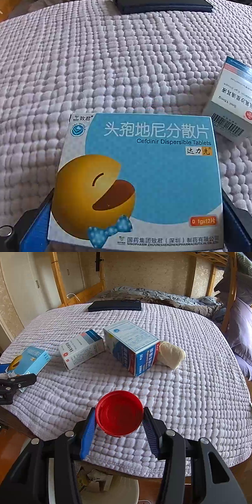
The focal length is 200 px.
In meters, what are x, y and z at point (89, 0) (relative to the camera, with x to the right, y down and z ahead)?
(-0.067, -0.222, 0.292)

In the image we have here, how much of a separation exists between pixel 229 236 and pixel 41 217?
3.59 inches

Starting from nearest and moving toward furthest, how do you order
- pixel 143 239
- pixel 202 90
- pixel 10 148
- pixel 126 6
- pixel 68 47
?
pixel 143 239
pixel 10 148
pixel 202 90
pixel 68 47
pixel 126 6

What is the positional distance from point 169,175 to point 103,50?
0.165 metres

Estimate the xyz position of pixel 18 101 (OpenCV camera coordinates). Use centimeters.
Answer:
(-10.7, -2.6, 17.3)

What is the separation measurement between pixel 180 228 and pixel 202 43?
0.221m

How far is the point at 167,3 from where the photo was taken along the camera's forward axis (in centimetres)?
26.0

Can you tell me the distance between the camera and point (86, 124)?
11.5cm

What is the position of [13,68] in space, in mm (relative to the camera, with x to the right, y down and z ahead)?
(-135, -72, 203)

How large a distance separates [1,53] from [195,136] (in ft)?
0.879

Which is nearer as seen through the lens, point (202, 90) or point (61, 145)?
point (61, 145)

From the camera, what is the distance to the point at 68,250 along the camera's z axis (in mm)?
107

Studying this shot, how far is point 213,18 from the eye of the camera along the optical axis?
0.266 m

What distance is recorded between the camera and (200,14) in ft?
0.874

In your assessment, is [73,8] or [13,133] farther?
[73,8]

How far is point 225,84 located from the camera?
0.142 m

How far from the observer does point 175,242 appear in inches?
3.04

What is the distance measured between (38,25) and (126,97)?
0.675 ft

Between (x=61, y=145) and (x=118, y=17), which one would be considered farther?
(x=118, y=17)

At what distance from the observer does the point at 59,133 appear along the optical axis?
0.153 meters

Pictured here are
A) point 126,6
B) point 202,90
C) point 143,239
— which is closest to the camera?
point 143,239

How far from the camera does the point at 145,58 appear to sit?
202 millimetres
